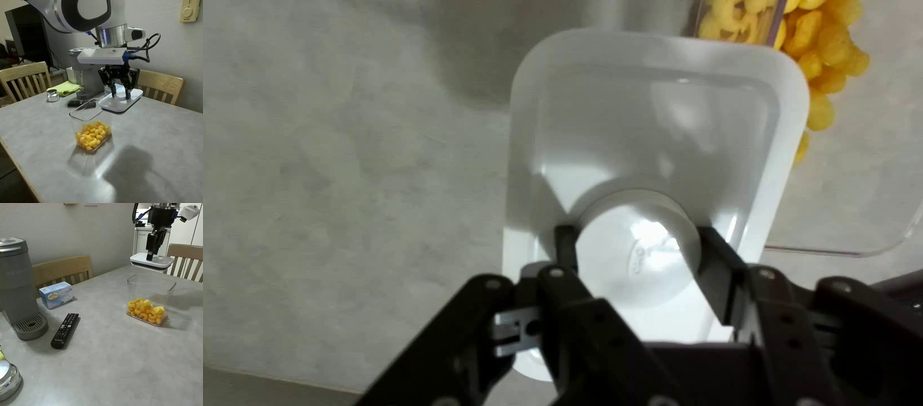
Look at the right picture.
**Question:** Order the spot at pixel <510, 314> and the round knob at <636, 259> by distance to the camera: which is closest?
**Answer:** the spot at pixel <510, 314>

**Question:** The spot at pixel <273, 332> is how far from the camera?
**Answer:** roughly 50.3 cm

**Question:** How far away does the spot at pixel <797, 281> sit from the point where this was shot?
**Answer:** roughly 41.9 cm

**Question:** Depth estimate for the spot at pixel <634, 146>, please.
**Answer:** roughly 16.6 cm

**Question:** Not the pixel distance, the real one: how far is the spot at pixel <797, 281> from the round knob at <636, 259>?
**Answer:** roughly 33.0 cm

